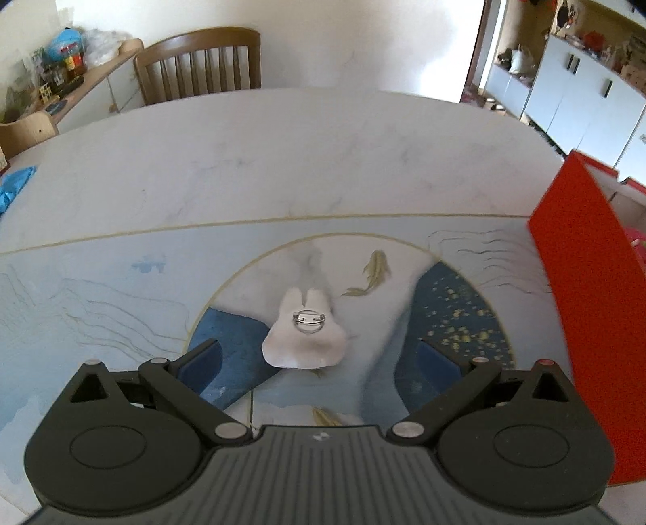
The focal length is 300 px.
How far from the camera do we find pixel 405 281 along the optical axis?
0.232 meters

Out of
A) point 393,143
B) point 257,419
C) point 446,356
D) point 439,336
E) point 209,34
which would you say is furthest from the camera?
point 209,34

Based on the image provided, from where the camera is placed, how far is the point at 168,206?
0.272m

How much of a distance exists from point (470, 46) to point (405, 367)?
1298 mm

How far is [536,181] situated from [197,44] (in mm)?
1017

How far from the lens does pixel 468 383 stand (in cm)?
7.6

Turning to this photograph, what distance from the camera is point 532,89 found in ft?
5.383

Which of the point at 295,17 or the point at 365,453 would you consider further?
the point at 295,17

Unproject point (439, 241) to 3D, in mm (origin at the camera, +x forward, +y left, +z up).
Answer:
(257, -107, 24)

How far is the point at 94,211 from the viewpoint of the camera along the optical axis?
10.61 inches

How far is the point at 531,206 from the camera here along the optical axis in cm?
29.6

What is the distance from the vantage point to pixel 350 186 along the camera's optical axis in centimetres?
29.2

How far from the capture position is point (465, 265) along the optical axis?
0.796ft

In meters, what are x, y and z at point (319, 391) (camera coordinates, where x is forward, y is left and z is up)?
(0.182, 0.001, -0.079)

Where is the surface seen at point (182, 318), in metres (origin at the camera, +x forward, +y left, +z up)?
(0.206, 0.104, -0.038)

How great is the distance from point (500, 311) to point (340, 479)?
22.5 cm

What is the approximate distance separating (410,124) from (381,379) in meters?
0.345

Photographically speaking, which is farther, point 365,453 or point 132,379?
point 132,379

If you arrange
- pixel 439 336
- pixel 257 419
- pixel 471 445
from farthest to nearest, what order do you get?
1. pixel 439 336
2. pixel 257 419
3. pixel 471 445

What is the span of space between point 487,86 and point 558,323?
3029 mm

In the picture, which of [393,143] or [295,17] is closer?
[393,143]

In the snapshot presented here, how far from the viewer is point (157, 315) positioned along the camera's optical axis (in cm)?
20.7

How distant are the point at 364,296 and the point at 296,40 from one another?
1059mm
